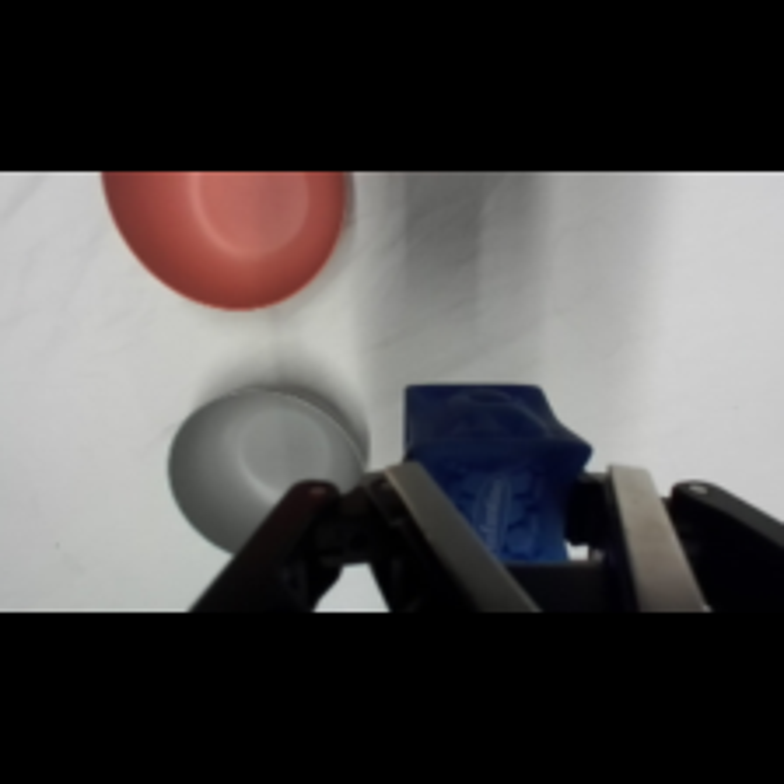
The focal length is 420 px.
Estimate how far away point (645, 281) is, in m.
0.362
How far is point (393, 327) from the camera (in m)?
0.379
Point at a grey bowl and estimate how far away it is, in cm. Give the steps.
Pixel: (239, 456)
Opposite edges: (181, 500), (331, 418)
Size in the image = √((331 − 181)² + (500 − 418)²) = 171 px
True size ≈ 15.4 cm
Depth = focal length × true size ÷ size in the image = 420 × 15.4 ÷ 171 = 37.8 cm
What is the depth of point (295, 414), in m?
0.408
